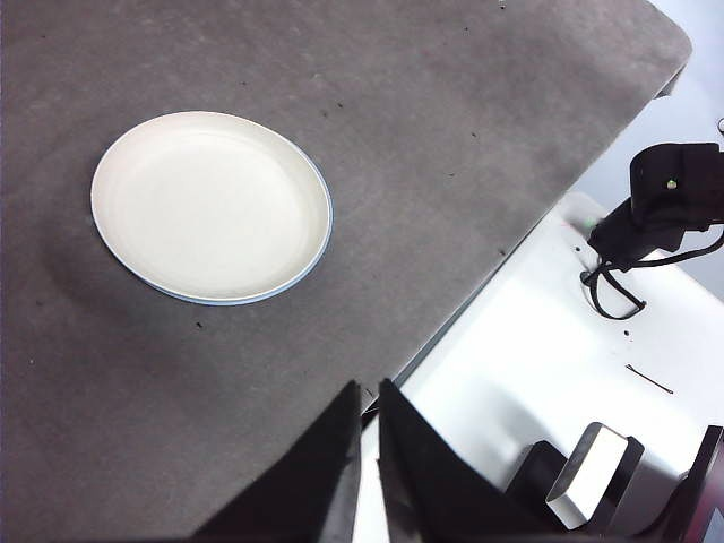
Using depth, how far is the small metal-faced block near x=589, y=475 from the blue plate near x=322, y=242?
29.4 cm
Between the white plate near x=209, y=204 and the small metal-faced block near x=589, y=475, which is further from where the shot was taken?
The white plate
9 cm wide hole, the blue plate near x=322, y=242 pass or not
No
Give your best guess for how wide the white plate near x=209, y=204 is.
21.0 cm
